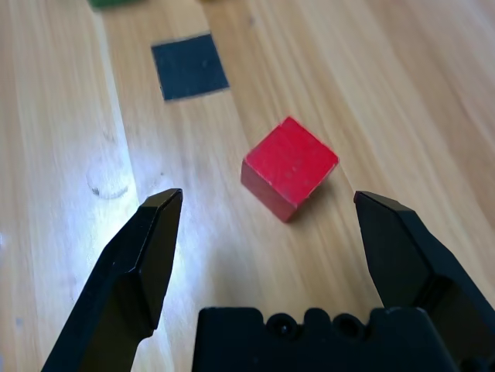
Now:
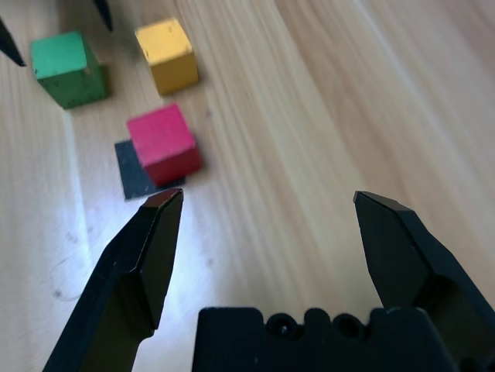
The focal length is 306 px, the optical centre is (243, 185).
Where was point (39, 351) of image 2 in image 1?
[80, 245]
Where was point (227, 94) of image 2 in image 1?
[270, 1]
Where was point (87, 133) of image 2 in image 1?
[120, 35]
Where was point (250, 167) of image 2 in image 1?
[297, 74]
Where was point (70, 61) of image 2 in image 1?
out of view
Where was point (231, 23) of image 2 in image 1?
out of view
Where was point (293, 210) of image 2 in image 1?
[344, 117]
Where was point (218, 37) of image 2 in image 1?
out of view
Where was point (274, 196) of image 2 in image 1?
[324, 103]
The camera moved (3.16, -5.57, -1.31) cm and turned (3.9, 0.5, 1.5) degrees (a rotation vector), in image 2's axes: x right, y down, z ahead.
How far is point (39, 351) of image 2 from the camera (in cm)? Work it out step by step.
Same point in image 1: (80, 245)
Lens distortion: small
With the camera's turn undone = (80, 245) rotated by (-3.9, -0.5, -1.5) degrees = (76, 272)
Shift in y = 272 - 351 = -79 px
Pixels from centre = 272 - 185 = 87 px
Depth = (focal length · move down - pixels from centre · move ahead) / shift = (306 · (-5.57) - 87 · (-1.31)) / (-79) = (-1704.42 - (-113.97)) / (-79) = -1590.45 / (-79) = 20.1 cm
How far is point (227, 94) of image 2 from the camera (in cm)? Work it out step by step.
Same point in image 1: (270, 1)
Lens distortion: small
With the camera's turn undone = (270, 1) rotated by (-3.9, -0.5, -1.5) degrees = (262, 28)
Shift in y = 28 - 94 = -66 px
Pixels from centre = 28 - 185 = -157 px
Depth = (focal length · move down - pixels from centre · move ahead) / shift = (306 · (-5.57) - (-157) · (-1.31)) / (-66) = (-1704.42 - 205.67) / (-66) = -1910.09 / (-66) = 28.9 cm
